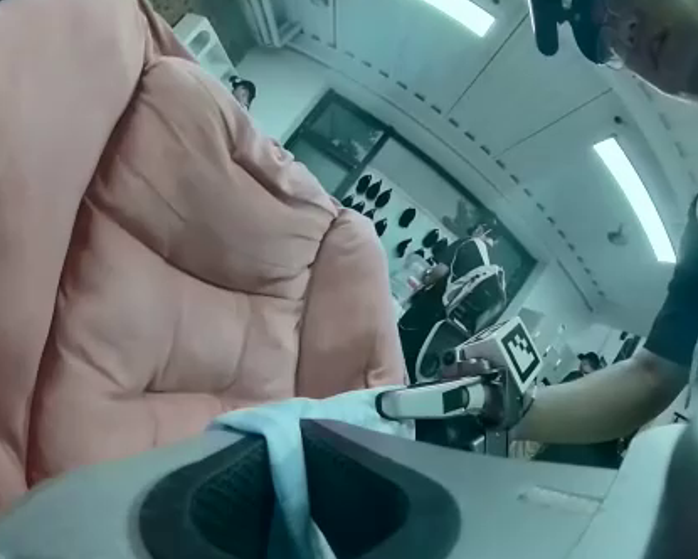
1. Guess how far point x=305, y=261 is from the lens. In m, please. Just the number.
0.427
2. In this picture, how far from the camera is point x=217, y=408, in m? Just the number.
0.281
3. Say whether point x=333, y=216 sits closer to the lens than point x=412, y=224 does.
yes
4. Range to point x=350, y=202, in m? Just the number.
3.170
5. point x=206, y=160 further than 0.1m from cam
yes
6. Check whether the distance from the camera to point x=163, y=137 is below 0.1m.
no
